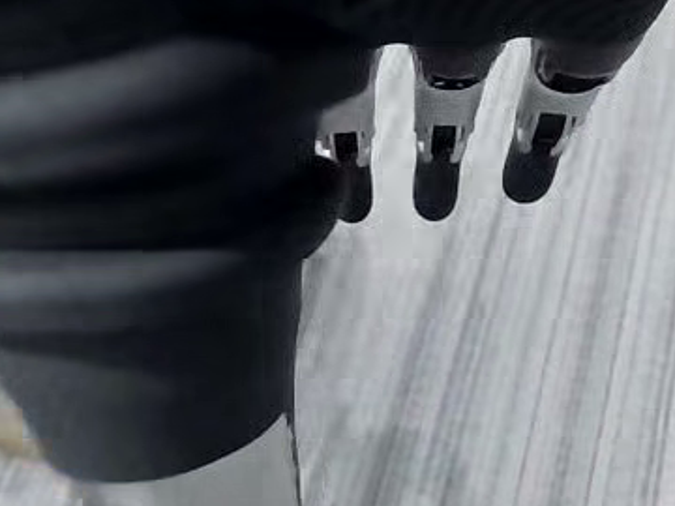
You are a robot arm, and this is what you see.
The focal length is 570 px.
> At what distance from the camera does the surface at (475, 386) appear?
The surface at (475, 386) is at a depth of 604 millimeters.
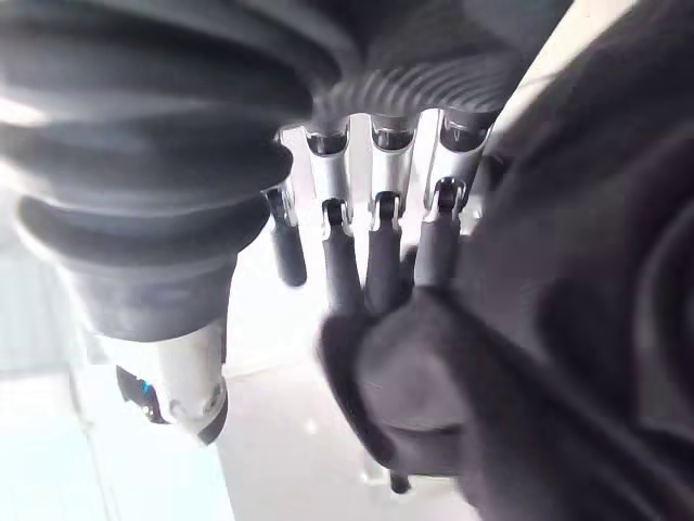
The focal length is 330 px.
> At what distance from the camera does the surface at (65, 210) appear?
The surface at (65, 210) is at a depth of 51 millimeters.
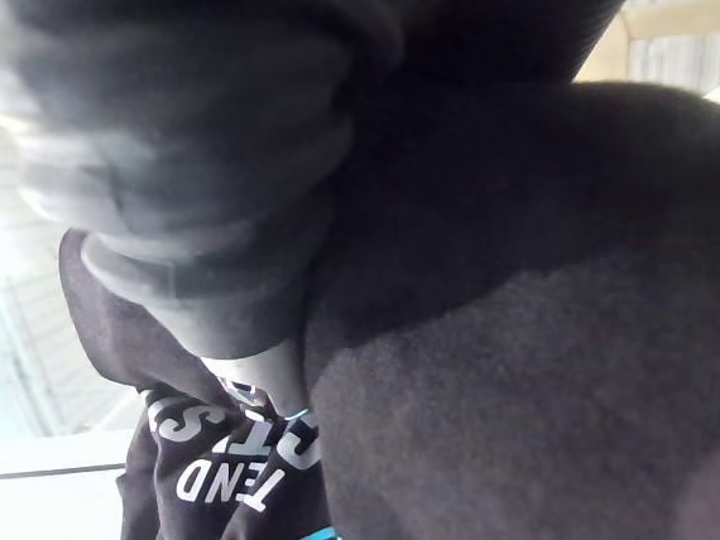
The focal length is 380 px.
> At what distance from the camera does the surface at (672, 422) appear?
The surface at (672, 422) is at a depth of 38 millimeters.
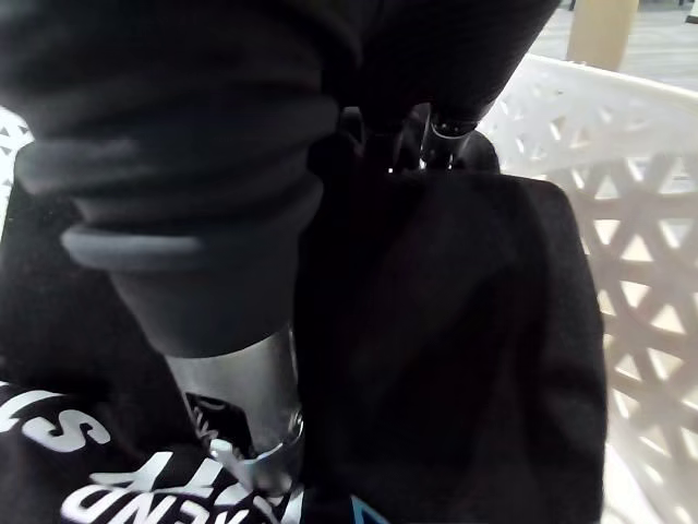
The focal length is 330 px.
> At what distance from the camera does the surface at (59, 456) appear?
The surface at (59, 456) is at a depth of 83 millimeters.
